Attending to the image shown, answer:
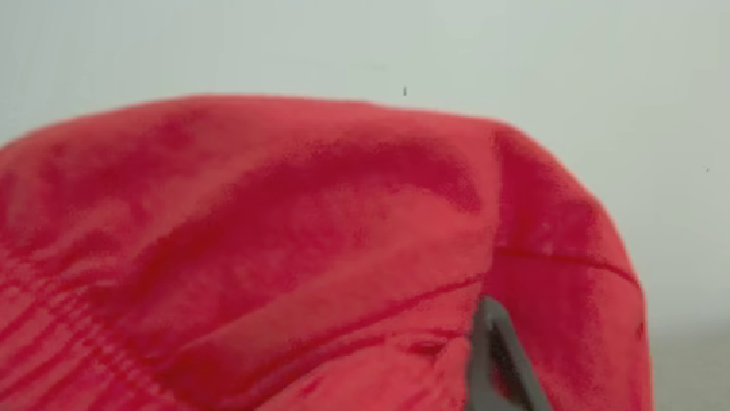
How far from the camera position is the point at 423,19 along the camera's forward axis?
1.974 feet

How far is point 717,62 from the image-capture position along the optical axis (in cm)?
82.3

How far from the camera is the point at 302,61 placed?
1.832ft

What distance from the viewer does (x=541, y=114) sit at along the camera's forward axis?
2.335 ft

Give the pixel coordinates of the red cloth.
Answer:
[218,289]

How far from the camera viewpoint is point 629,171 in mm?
814

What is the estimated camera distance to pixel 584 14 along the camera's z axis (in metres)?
0.689

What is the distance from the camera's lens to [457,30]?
0.623 metres

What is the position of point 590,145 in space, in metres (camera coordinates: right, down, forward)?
(0.265, -0.072, 0.764)

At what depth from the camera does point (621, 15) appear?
0.714 metres

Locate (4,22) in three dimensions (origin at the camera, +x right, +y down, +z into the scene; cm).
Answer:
(-22.6, -11.5, 44.8)
